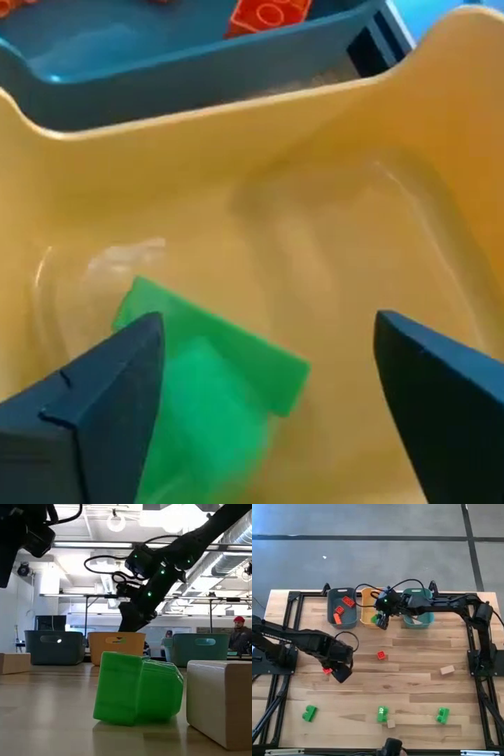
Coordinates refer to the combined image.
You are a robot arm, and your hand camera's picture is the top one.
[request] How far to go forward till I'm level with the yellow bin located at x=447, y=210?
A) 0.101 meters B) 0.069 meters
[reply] A
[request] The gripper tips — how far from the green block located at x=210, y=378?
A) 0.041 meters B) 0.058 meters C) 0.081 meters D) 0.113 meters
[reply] A
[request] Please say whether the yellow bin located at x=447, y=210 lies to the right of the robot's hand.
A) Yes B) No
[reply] A
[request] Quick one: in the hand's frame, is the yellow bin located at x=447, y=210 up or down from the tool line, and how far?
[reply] 0.003 meters up
